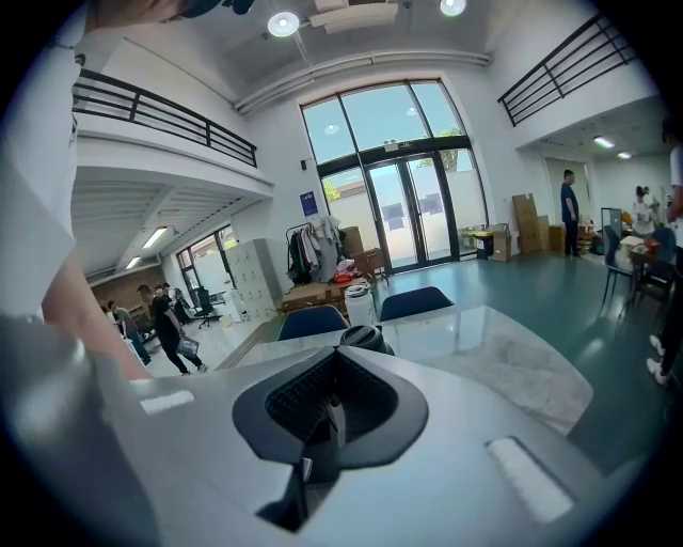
Judging from the image, how far is the spot at (290, 309) from the spot at (482, 229) (meters)? Answer in a sentence.
Answer:
The segment joining the spot at (290, 309) and the spot at (482, 229) has a length of 4.05 meters.
How far do you reckon the spot at (233, 183) is from the spot at (398, 319) (meters)? Answer in a sentence.
Answer:
The spot at (398, 319) lies at a distance from the spot at (233, 183) of about 2.68 meters.
The spot at (305, 272) and the spot at (273, 264): distance (meters)? Answer in a sentence.
Answer:
In the real scene, the spot at (305, 272) and the spot at (273, 264) are separated by 0.96 meters, point to point.
